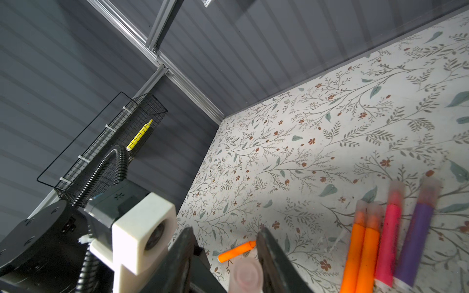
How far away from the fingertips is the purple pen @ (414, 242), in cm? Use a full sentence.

Measured from the fingertips, the purple pen @ (414, 242) is 25.1 cm away.

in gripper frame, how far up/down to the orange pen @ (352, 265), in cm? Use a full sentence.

The TCP, moving up or down in the gripper's own frame to center on the orange pen @ (352, 265), needs to go 14.9 cm down.

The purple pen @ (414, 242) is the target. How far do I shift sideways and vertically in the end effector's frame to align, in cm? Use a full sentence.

Aligning the claw with the purple pen @ (414, 242) in the gripper frame takes 22.4 cm to the right and 9.7 cm down.

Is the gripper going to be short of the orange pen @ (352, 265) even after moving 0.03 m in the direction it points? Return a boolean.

True

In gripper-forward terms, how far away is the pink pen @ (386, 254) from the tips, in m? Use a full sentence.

The forward distance from the fingertips along the tool axis to the pink pen @ (386, 254) is 0.060 m.

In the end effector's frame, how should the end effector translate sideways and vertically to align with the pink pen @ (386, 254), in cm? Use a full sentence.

Aligning the claw with the pink pen @ (386, 254) in the end effector's frame takes 20.1 cm to the right and 12.0 cm down.

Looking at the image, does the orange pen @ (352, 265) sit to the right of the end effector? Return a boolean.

True

